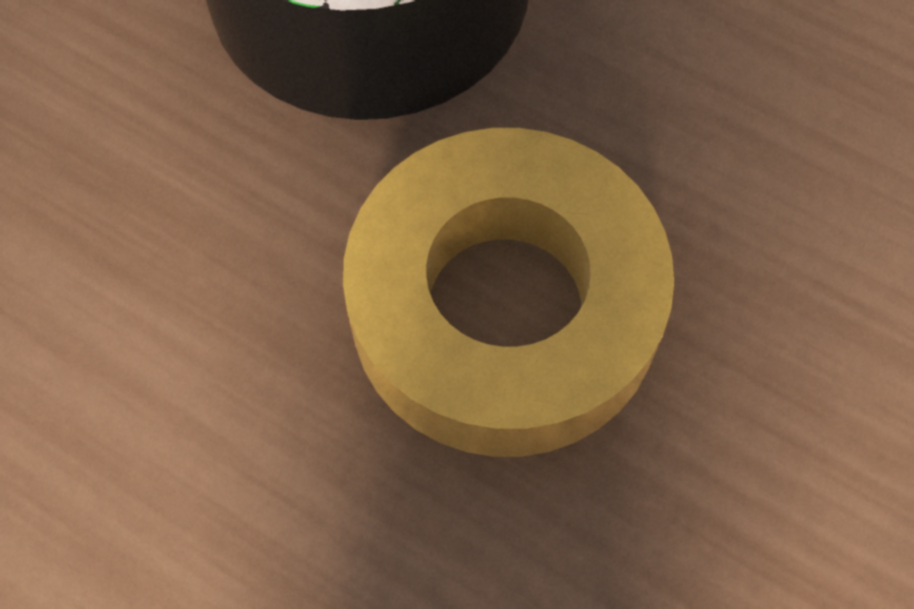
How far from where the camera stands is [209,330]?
0.804 feet

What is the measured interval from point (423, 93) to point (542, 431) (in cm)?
8.4

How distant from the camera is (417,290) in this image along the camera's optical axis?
0.747 ft

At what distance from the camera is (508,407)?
8.59 inches

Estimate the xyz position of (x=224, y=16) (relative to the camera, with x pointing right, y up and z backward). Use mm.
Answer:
(-50, 61, -252)

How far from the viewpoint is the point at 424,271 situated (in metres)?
0.229

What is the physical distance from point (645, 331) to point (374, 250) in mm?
55

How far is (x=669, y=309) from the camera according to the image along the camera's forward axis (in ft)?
0.741

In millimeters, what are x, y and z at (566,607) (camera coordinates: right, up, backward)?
(21, -57, -223)

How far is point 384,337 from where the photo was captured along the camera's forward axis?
224 mm

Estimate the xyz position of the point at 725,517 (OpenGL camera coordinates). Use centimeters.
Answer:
(5.2, -4.1, -22.9)

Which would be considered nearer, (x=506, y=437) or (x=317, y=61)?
(x=506, y=437)

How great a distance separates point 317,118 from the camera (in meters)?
0.265

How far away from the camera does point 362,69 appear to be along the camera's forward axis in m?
0.247

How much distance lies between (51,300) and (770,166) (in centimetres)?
15.7

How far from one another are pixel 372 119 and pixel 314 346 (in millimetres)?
56

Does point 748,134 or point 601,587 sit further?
point 748,134

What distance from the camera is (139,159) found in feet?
0.857

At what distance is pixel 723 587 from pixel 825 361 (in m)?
0.052

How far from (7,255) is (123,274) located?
2.6cm
